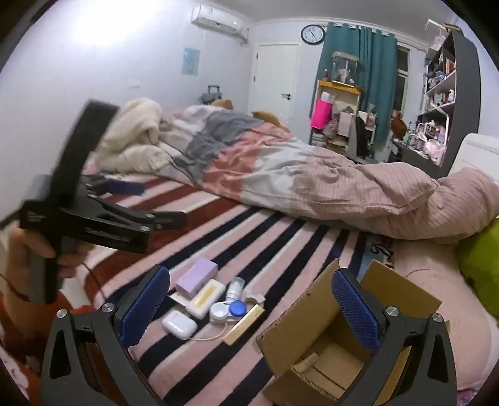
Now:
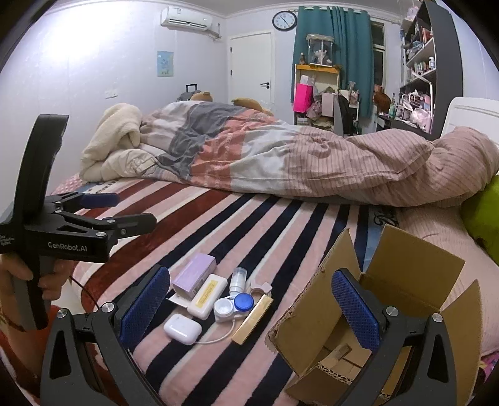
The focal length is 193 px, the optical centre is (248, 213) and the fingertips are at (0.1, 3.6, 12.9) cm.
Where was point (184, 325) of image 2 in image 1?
[181, 322]
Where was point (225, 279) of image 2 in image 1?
[224, 285]
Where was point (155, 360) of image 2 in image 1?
[150, 349]
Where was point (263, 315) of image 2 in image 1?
[253, 322]
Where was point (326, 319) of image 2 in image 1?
[306, 333]
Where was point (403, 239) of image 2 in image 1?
[386, 274]
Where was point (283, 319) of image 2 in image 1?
[270, 328]
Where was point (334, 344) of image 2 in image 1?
[308, 355]
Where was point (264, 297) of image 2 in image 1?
[256, 307]
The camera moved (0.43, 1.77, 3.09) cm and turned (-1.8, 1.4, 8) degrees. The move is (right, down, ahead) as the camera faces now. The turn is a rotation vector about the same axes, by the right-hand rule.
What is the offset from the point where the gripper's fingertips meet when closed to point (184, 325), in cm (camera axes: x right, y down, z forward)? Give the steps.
Match in image 1: (181, 322)
Lens distortion: too large to triangulate
Estimated depth ≈ 23.4 cm
Right of the camera ≈ -9.3 cm
Down from the camera ≈ 16.3 cm
Offset = (right, down, depth) - fingertips = (-9.3, 16.3, 23.4) - (0.1, 3.6, 12.9) = (-9.4, 12.7, 10.5) cm
Would closing now pinch that exact spot? no
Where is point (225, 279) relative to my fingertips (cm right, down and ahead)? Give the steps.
Match in image 1: (224, 285)
Lens distortion: small
With the camera's turn undone = (224, 285) rotated by (1.8, -1.4, -8) degrees = (229, 281)
Parallax in x = 229 - 225 = 4 px, too small to triangulate
Estimated depth ≈ 31.5 cm
Right of the camera ≈ -4.0 cm
Down from the camera ≈ 11.2 cm
Offset = (right, down, depth) - fingertips = (-4.0, 11.2, 31.5) - (0.1, 3.6, 12.9) = (-4.1, 7.6, 18.6) cm
Would closing now pinch that exact spot? no
